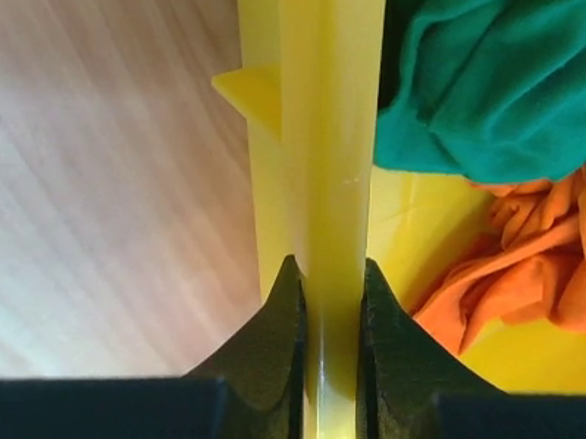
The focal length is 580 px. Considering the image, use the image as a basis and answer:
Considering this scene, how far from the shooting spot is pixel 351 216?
0.10 metres

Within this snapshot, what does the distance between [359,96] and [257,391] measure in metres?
0.05

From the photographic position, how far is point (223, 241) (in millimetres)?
210

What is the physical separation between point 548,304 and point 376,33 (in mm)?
189

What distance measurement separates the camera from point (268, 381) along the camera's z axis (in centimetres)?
7.5

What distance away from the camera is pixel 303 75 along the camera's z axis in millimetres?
91

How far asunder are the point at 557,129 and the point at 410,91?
4.5cm

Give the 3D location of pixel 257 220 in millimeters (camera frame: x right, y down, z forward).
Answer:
(-11, 0, 187)

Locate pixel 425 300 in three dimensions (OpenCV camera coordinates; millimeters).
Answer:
(58, 35, 248)

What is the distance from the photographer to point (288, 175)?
0.355 feet

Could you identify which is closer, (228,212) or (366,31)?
(366,31)

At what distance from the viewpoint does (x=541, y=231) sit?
0.724 feet

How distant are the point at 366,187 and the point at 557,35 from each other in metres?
0.07

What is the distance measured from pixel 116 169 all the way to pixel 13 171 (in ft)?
0.09

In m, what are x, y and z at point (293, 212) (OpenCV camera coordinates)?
(0.000, -0.001, 0.111)

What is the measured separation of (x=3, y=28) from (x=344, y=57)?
0.285 ft

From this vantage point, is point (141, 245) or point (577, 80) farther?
point (141, 245)

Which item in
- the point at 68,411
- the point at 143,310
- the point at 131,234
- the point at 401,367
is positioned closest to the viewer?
the point at 68,411

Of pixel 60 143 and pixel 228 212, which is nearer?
pixel 60 143

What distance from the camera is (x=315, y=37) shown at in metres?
0.09

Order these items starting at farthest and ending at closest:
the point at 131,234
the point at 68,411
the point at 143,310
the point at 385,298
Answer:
the point at 143,310
the point at 131,234
the point at 385,298
the point at 68,411

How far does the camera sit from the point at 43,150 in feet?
0.51

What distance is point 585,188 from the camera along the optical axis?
0.21 m
